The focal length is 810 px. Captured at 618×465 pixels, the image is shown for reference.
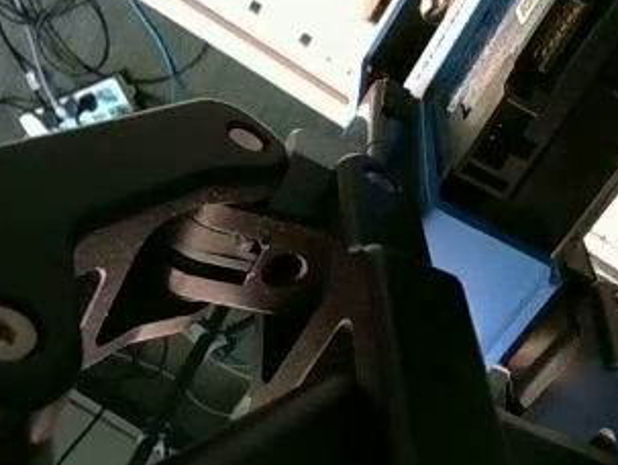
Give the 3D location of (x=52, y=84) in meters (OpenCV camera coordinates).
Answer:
(-0.488, -0.284, 1.608)

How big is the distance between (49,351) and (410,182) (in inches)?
2.77

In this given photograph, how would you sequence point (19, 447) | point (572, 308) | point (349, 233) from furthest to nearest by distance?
point (572, 308), point (349, 233), point (19, 447)

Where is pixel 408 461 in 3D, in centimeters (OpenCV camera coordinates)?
(0.9, 2.1, 7.2)

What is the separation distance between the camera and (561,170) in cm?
12.7

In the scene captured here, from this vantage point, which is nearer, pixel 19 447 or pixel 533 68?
pixel 19 447

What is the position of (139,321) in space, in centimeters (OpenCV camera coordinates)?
(-2.1, 1.1, 10.6)

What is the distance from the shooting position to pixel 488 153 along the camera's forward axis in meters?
0.128

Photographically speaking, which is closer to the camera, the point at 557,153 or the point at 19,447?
the point at 19,447

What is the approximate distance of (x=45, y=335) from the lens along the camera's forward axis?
0.241 feet

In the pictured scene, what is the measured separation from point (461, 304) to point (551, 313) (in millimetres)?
42

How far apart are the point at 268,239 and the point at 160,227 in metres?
0.014

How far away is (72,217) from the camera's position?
0.086 meters

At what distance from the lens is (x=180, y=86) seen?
5.090ft

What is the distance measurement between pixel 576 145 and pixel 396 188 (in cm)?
3.2

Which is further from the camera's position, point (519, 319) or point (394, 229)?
point (519, 319)

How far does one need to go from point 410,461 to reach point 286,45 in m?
0.516

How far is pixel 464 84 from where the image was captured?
14.6cm

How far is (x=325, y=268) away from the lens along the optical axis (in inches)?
4.50

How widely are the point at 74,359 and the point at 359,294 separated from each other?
34 millimetres

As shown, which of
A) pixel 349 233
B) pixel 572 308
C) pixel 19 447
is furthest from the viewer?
pixel 572 308

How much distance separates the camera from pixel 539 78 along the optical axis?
4.87 inches

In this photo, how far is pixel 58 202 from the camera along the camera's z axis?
0.285 ft
